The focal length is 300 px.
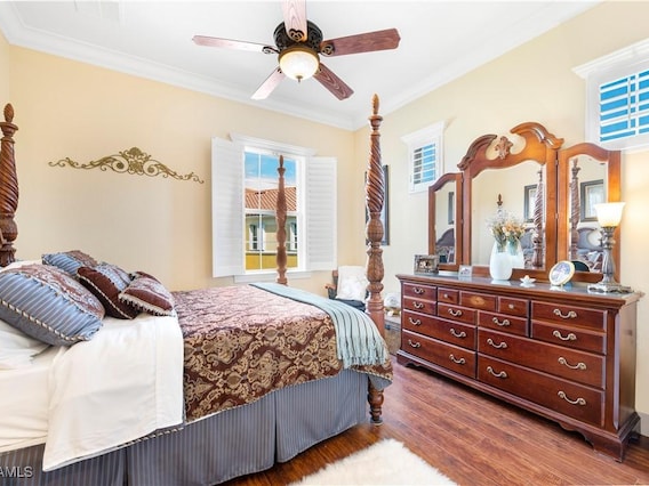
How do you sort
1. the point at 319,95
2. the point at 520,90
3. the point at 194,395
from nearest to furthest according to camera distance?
the point at 194,395
the point at 520,90
the point at 319,95

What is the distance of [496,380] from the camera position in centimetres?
226

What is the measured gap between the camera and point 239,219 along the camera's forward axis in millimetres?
3584

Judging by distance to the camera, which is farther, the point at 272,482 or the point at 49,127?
the point at 49,127

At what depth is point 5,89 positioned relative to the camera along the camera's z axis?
243cm

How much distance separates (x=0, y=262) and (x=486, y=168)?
390cm

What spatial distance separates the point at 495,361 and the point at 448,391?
469mm

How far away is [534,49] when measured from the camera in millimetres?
2514

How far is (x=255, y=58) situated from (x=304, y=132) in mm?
1274

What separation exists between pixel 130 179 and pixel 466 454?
359 centimetres

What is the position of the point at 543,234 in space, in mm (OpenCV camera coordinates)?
(1745, -69, 2421)

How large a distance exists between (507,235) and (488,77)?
5.05 feet

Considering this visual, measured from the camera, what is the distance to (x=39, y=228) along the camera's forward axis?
2633mm

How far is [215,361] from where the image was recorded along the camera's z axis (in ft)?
4.63

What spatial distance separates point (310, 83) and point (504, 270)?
9.22 ft

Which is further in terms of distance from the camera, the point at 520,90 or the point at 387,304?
the point at 387,304

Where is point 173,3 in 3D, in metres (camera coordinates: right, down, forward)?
(-1.16, -1.83, 2.27)

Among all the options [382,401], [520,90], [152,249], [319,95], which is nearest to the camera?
[382,401]

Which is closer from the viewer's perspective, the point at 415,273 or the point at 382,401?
the point at 382,401

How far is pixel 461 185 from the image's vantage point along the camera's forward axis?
2974mm

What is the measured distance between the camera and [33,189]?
2612 mm

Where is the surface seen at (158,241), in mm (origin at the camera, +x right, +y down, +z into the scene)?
(-1768, -19, 3140)

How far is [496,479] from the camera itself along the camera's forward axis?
5.11 ft
